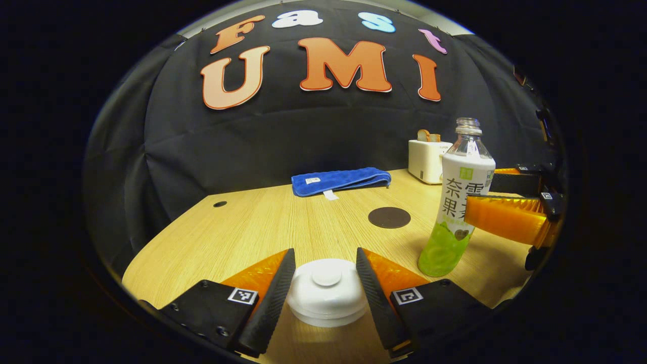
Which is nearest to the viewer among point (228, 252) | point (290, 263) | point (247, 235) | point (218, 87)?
point (290, 263)

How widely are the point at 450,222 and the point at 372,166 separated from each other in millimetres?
546

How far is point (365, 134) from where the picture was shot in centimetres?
58.9

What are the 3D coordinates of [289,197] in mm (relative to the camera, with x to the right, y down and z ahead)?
(-115, 51, 539)

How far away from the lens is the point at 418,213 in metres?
0.334

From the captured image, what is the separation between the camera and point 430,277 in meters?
0.150

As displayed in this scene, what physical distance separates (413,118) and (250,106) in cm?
65.2

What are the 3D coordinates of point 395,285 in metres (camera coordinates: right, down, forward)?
(0.043, 0.070, 0.073)

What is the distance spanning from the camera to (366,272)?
0.337ft

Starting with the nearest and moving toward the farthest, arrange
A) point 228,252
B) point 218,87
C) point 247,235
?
point 228,252 < point 247,235 < point 218,87

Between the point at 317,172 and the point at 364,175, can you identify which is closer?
the point at 364,175

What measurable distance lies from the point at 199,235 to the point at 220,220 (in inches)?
3.84

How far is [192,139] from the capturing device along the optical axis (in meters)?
0.497

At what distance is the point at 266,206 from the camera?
48.1cm

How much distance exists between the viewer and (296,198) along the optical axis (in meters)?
0.530

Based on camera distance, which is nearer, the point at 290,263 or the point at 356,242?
the point at 290,263

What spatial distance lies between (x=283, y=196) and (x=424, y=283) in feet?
1.735

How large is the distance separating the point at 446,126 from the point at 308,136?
2.180ft

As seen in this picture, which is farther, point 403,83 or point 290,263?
point 403,83

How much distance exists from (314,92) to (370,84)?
0.217 m

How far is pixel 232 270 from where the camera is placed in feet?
0.676

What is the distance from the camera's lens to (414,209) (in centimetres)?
35.9

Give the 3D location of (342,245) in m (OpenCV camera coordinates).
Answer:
(0.035, 0.125, 0.271)
